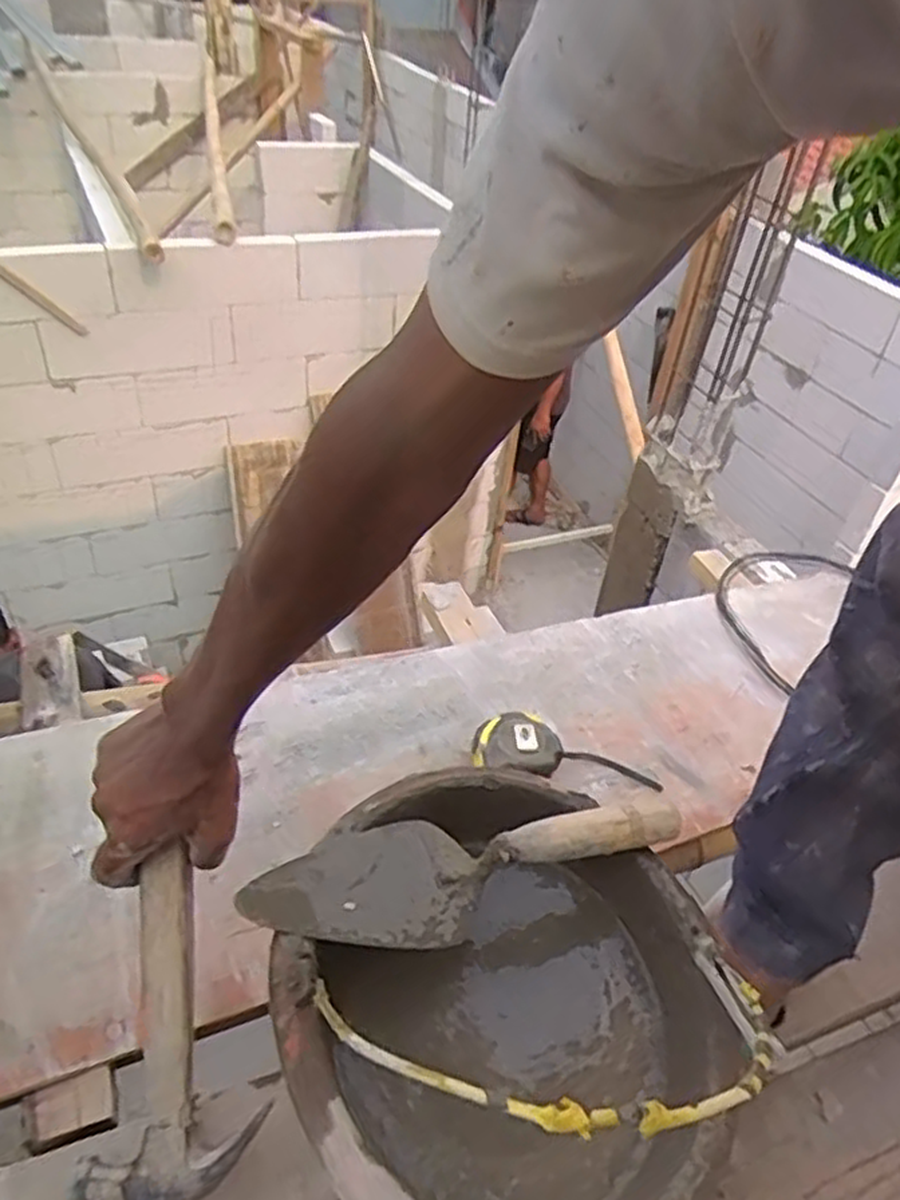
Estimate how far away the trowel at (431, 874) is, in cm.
51.6
